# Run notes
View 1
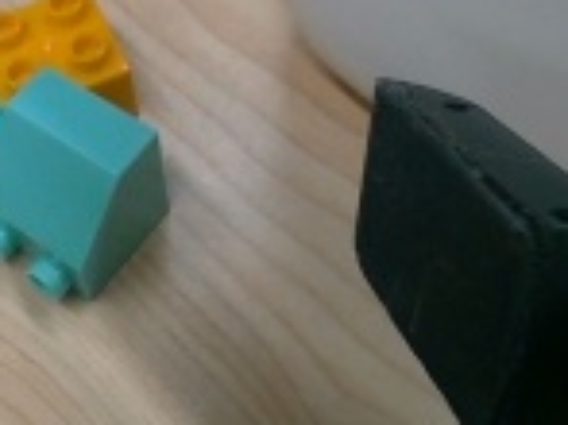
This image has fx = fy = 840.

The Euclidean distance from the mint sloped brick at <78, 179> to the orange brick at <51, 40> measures 4.7 centimeters.
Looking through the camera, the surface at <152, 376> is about 17.4 centimeters away.
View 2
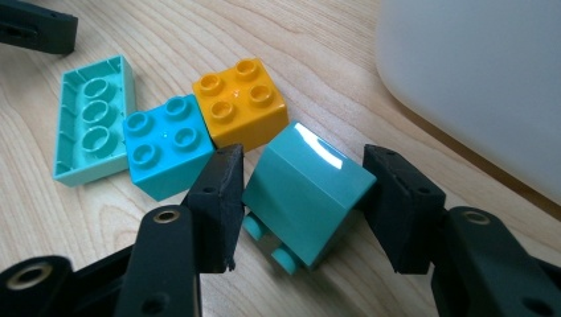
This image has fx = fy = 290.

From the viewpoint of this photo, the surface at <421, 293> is 9.1 centimeters away.
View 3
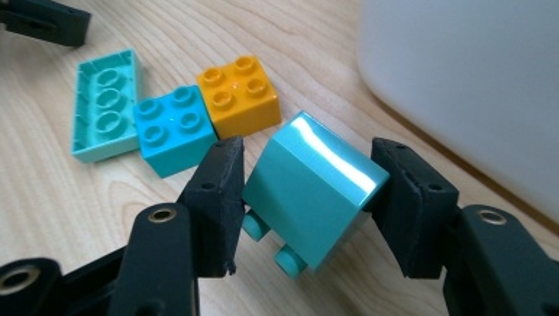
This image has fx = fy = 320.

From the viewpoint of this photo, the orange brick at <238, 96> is 14.2 centimeters away.
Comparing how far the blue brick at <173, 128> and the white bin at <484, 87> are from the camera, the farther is the blue brick.
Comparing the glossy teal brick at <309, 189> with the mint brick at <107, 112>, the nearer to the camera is the glossy teal brick.
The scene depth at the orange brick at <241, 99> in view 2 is 11.5 centimeters.
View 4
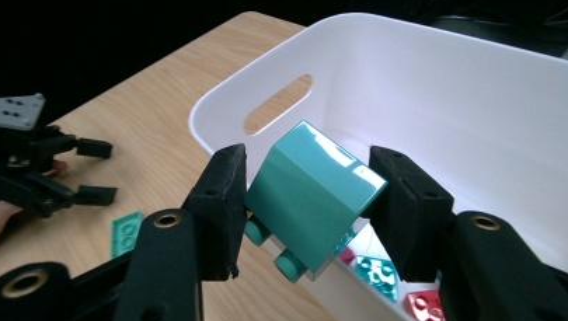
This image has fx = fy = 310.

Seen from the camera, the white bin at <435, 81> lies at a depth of 24.4 centimeters.
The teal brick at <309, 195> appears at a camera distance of 9.0 centimeters.
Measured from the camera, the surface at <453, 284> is 6.8 centimeters away.
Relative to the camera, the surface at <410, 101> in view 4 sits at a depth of 27.2 centimeters.
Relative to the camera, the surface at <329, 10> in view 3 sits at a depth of 19.7 centimeters.
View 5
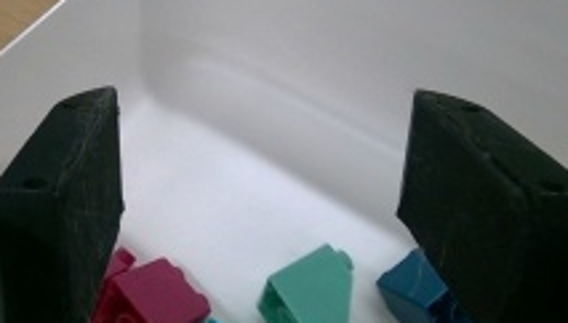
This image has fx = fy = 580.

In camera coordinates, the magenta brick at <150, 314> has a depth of 22.0 centimeters.
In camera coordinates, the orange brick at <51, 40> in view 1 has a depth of 19.2 centimeters.
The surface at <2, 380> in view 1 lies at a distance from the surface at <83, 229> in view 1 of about 3.7 centimeters.
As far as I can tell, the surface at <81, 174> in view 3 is 15.3 centimeters from the camera.
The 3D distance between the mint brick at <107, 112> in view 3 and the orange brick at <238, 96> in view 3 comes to 6.7 centimeters.
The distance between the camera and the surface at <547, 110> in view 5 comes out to 22.7 centimeters.
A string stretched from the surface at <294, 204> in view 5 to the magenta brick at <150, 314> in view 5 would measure 8.8 centimeters.
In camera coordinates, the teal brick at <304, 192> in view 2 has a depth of 7.7 centimeters.
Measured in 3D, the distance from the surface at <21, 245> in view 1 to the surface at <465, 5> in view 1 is 10.6 centimeters.
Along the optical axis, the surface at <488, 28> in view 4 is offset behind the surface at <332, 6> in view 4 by 23.2 centimeters.
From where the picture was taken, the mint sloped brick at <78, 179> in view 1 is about 16.3 centimeters away.
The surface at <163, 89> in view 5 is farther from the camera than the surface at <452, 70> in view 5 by 6.6 centimeters.
